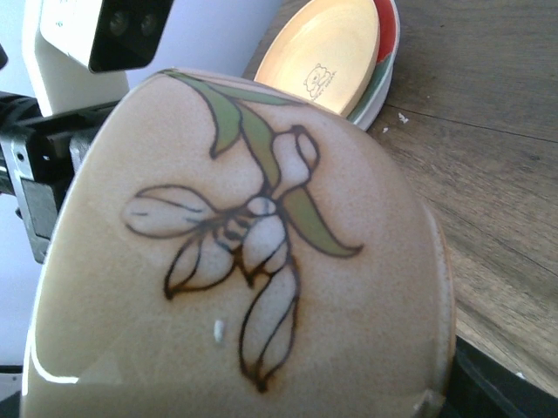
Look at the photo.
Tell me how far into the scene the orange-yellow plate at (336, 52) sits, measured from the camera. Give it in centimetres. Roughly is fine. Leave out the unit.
38
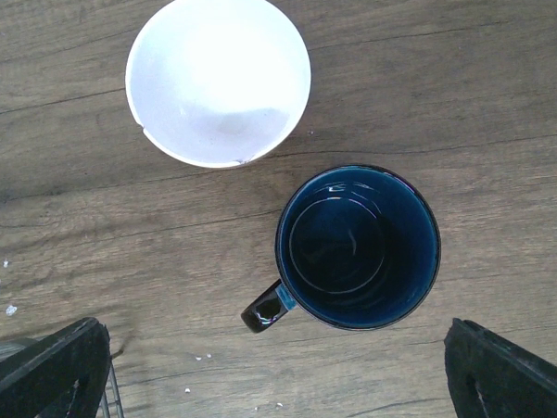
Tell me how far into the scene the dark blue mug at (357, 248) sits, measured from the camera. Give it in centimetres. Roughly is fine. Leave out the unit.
27
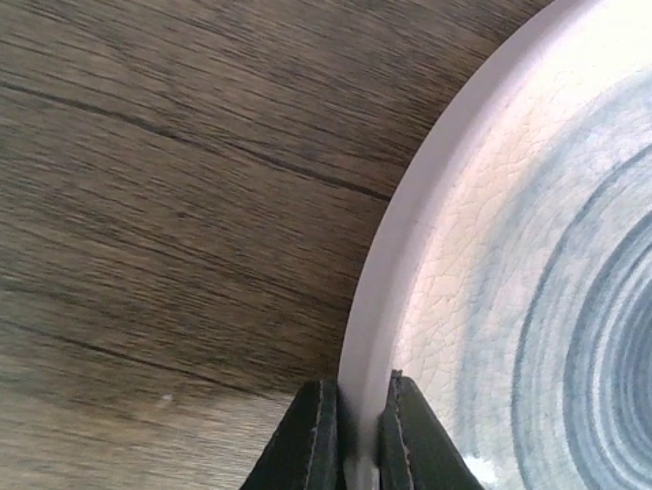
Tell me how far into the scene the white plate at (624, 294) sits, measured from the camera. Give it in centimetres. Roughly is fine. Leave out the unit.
11
